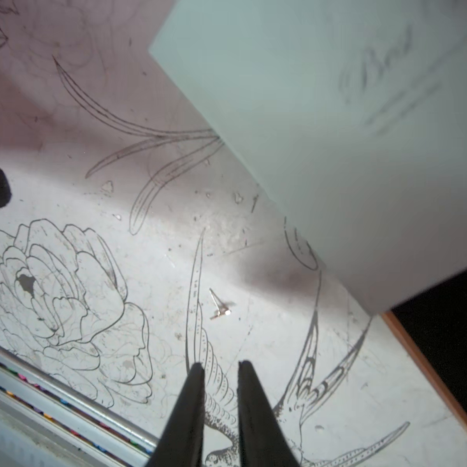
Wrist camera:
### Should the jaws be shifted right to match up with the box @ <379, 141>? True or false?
True

